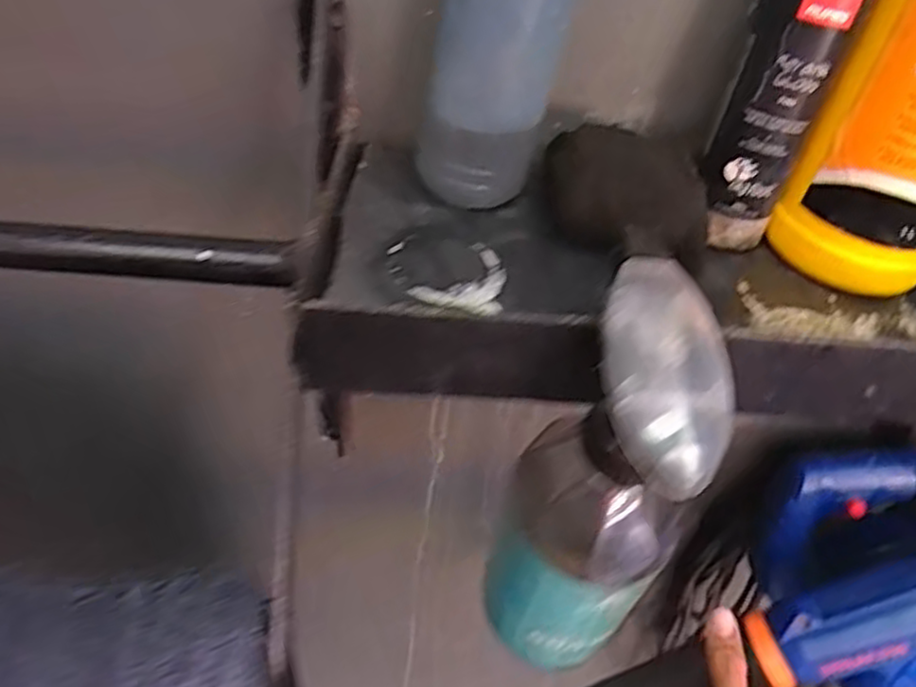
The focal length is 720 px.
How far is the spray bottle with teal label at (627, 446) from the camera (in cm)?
28.9
